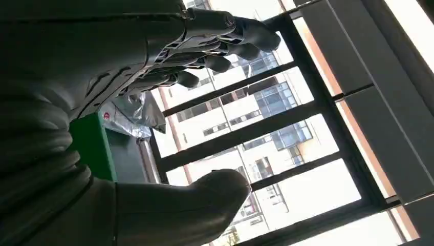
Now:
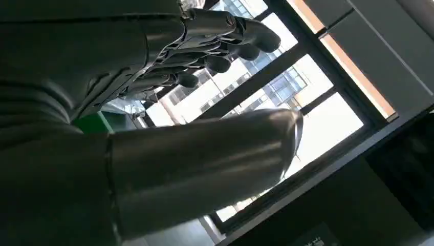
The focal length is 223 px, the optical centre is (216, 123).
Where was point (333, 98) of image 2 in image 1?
[337, 163]
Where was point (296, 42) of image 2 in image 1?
[312, 99]
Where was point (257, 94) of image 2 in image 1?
[262, 137]
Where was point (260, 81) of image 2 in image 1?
[268, 126]
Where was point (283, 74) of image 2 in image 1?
[292, 124]
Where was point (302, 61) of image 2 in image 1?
[314, 119]
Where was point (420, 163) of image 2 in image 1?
out of view
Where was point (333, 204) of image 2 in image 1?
out of view
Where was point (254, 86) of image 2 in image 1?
[262, 130]
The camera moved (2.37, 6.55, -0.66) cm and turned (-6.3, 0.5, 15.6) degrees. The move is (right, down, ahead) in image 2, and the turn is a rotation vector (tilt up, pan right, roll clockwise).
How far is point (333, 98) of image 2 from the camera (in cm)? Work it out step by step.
Match in image 1: (337, 163)
Lens distortion: small
With the camera's turn undone = (337, 163) rotated by (6.3, -0.5, -15.6) degrees = (337, 105)
Parallax in y = 105 - 98 = 7 px, too small to triangulate
Depth ≈ 201.0 cm
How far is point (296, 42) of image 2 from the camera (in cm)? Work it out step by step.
Match in image 1: (312, 99)
Lens distortion: small
With the camera's turn undone = (312, 99) rotated by (6.3, -0.5, -15.6) degrees = (298, 49)
Parallax in y = 49 - 42 = 7 px, too small to triangulate
Depth ≈ 209.0 cm
